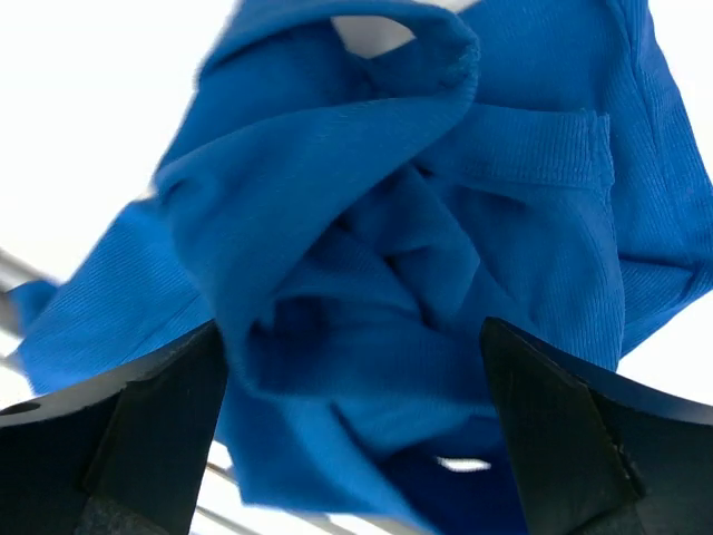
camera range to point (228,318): 4.7 inches.
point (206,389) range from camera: 4.9 inches.
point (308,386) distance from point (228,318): 1.3 inches.
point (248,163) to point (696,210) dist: 7.1 inches.
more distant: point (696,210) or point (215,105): Point (696,210).
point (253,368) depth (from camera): 5.1 inches.
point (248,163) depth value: 4.8 inches.
